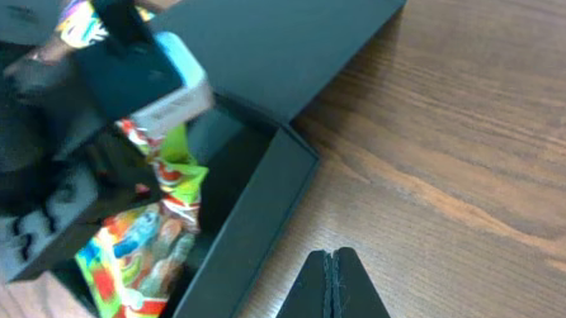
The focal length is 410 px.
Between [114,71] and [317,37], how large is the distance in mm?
192

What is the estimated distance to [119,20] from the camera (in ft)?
0.646

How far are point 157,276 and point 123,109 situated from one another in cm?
13.5

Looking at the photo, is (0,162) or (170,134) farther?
(170,134)

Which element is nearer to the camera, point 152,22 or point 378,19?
point 378,19

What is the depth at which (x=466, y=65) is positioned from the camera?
0.330 metres

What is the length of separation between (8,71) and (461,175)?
0.286m

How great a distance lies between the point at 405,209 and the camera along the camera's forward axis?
1.049ft

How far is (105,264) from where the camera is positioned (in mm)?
278

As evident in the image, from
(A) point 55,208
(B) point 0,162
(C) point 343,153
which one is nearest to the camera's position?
(B) point 0,162

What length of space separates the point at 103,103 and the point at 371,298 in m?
0.169

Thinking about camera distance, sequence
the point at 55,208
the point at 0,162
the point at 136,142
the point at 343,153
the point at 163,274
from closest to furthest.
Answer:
1. the point at 0,162
2. the point at 55,208
3. the point at 136,142
4. the point at 163,274
5. the point at 343,153

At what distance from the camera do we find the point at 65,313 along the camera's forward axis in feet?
1.385

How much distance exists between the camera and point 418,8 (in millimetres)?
362

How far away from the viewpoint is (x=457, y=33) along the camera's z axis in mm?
340

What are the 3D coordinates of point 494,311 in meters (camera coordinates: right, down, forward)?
(0.146, 0.105, 0.277)

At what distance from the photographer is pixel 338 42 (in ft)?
1.116

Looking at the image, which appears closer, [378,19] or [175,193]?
[175,193]

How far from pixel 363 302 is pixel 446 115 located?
0.955 ft

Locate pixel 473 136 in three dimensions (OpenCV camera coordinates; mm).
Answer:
(152, -18, 313)

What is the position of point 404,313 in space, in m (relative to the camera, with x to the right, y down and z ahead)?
(0.089, 0.113, 0.301)

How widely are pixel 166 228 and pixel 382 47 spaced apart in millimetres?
237

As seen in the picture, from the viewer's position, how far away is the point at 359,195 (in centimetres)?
33.8
